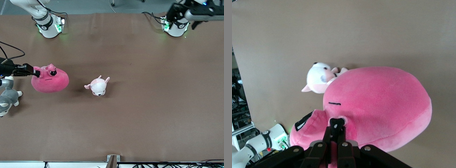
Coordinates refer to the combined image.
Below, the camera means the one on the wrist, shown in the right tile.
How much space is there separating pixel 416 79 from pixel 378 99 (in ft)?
0.33

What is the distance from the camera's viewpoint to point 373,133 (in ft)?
0.55

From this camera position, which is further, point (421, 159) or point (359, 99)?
point (421, 159)

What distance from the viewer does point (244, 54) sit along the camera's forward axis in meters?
1.18

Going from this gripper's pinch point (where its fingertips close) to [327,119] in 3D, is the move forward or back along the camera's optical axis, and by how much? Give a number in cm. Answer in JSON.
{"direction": "forward", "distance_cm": 2.6}

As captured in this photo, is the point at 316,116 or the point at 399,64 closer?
the point at 316,116

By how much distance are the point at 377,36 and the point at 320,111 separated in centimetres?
36.9

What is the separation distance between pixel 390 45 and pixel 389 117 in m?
0.33

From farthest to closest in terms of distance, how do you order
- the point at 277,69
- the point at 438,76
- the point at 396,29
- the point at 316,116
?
the point at 277,69 > the point at 396,29 > the point at 438,76 > the point at 316,116

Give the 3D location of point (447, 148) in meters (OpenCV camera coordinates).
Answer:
(0.324, 0.202, 0.423)

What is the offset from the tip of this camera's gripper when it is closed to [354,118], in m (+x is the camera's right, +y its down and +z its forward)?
(0.023, -0.016, 0.011)

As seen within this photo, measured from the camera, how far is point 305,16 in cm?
64.2

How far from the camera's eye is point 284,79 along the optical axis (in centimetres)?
89.0

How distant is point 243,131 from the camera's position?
1468 mm

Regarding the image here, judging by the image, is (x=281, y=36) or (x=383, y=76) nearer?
(x=383, y=76)

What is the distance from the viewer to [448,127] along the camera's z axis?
0.41 metres

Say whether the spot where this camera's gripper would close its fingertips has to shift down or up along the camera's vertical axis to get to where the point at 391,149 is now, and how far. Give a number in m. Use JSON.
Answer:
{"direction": "down", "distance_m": 0.027}

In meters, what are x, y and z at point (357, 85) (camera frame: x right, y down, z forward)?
(0.019, 0.002, 0.214)

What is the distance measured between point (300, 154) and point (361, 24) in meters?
0.48

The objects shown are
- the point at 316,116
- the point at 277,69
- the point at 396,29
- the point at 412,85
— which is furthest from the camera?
the point at 277,69

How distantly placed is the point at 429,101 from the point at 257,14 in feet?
3.62

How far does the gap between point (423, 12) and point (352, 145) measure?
42.1 cm

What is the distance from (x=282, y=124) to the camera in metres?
1.07

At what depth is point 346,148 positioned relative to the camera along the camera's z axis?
0.11 meters

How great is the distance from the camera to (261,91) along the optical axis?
1157 millimetres

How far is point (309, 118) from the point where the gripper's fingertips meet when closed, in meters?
0.04

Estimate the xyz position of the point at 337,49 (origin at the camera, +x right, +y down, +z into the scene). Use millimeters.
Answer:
(-31, -151, 579)
